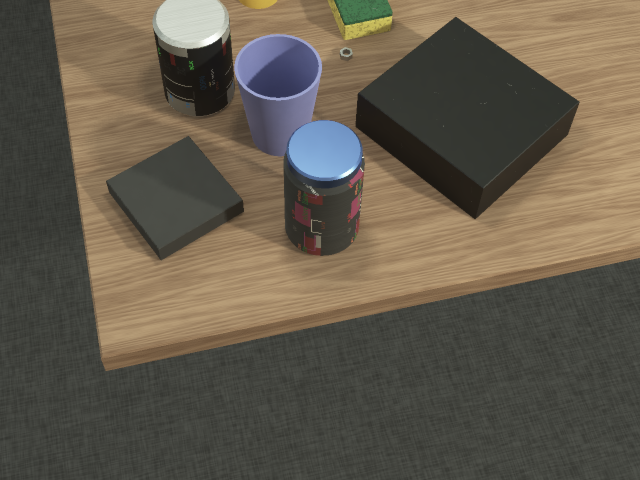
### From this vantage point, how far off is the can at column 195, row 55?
0.962 meters

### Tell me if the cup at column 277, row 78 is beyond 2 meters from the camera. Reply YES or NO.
NO

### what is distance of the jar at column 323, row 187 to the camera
0.860 meters

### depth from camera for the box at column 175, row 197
0.964 meters

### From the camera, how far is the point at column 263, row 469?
1.688 meters

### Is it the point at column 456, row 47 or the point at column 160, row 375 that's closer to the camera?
the point at column 456, row 47

